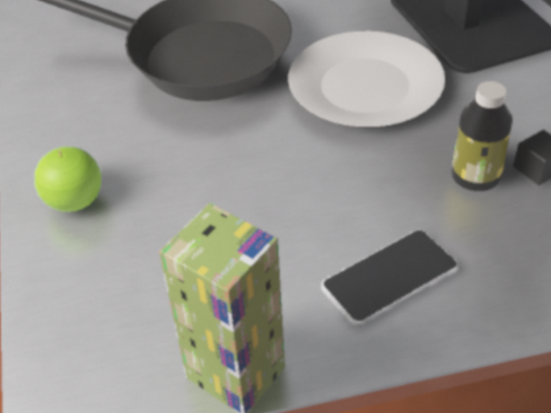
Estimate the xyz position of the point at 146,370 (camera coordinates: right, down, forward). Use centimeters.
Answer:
(-13.3, 16.9, 84.9)

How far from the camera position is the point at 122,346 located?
86.9 cm

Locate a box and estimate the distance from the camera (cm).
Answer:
[226, 305], 68.1 cm

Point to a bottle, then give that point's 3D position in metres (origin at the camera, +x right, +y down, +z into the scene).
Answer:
[483,140], at (0.230, -0.074, 0.945)

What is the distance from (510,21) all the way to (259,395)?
0.697m

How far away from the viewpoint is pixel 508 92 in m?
1.124

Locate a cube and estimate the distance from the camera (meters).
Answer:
[541,157], 0.981 meters

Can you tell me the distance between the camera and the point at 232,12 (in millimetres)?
1258

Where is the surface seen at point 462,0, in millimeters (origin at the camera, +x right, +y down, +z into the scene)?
(262, -290, 1185)

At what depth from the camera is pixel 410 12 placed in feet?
4.082

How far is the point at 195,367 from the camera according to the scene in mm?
808

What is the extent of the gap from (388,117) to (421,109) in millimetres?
43

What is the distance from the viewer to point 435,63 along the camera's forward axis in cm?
114.4

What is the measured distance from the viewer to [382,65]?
1171mm

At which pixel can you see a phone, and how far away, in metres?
[388, 276], 0.911 metres

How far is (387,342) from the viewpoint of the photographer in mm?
864
